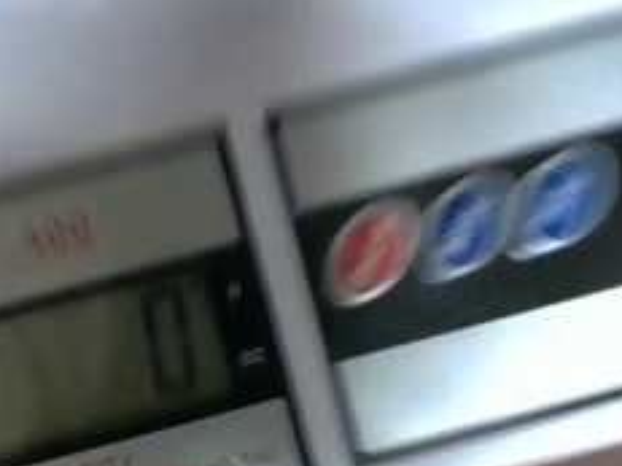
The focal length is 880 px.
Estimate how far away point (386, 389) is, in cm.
13.4
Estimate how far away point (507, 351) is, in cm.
13.4
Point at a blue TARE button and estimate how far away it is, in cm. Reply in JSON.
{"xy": [566, 192], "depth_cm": 13.3}
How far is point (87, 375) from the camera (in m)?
0.13
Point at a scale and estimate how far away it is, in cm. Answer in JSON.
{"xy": [249, 114], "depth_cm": 13.1}
